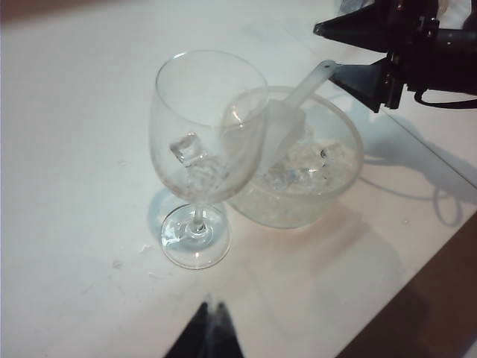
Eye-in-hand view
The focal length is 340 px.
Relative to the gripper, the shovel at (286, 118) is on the right.
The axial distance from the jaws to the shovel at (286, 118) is 0.311m.
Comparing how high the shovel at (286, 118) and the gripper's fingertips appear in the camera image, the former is higher.
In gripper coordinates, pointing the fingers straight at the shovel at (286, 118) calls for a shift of 0.054m right and 0.048m down.
